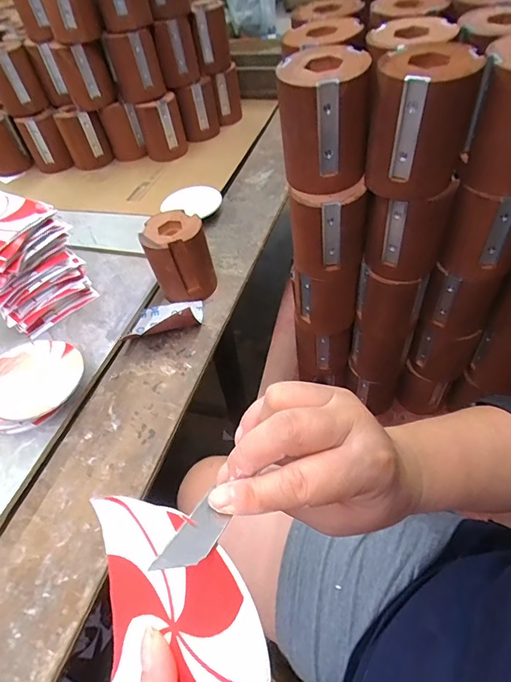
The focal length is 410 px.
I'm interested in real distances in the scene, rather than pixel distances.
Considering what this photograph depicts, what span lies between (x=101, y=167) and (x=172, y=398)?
592 mm

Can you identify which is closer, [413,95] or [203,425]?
[413,95]

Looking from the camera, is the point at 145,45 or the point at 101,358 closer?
the point at 101,358

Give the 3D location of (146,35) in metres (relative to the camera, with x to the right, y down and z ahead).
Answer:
(-0.185, -0.517, 0.694)

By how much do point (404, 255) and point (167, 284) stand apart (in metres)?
0.290

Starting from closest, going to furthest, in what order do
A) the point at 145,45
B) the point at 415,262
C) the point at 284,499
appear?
the point at 284,499 < the point at 415,262 < the point at 145,45

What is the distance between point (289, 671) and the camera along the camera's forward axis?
401 millimetres

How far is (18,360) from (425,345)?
50.7 cm

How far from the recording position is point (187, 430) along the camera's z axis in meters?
1.120

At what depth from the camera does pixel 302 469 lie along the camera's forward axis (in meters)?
0.175

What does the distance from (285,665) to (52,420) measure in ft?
1.128

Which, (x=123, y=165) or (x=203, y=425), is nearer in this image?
(x=123, y=165)

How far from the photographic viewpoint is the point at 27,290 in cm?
50.5

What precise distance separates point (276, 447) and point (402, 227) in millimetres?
303

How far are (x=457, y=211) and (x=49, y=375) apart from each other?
0.447 meters

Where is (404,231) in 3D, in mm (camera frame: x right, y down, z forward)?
(146, -107, 400)

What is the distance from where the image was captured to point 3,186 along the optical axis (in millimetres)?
808

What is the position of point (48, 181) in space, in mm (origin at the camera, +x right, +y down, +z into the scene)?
(-409, -315, 808)

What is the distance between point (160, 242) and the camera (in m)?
0.489

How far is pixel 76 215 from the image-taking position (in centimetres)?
69.9

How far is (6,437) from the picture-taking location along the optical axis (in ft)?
1.436

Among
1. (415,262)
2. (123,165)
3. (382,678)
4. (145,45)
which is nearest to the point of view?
(382,678)

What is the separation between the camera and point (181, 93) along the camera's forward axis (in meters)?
0.773
